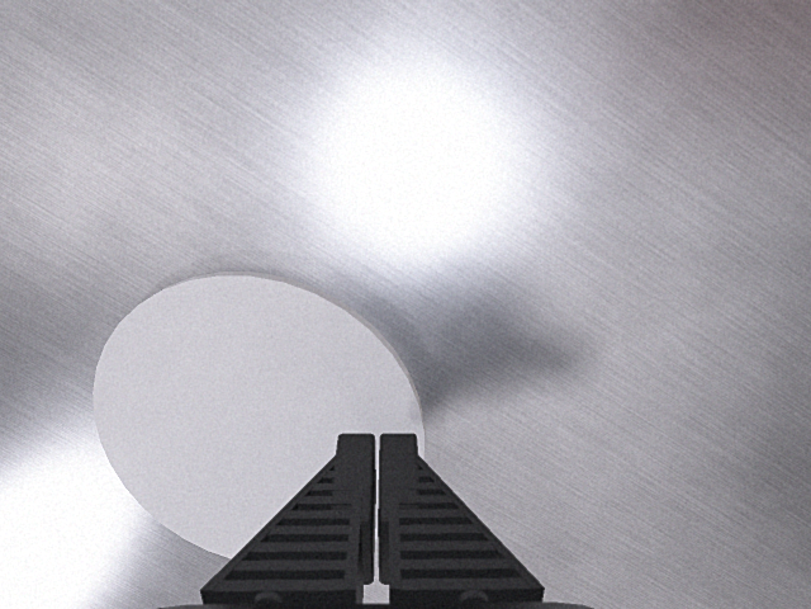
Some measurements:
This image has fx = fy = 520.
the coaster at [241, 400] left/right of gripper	Left
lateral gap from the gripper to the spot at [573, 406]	Right 2.2 in
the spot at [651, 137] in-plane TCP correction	Right 2.5 in / up 3.3 in
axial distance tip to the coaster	0.6 in
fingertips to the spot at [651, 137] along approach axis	0.5 in
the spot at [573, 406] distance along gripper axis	0.4 in
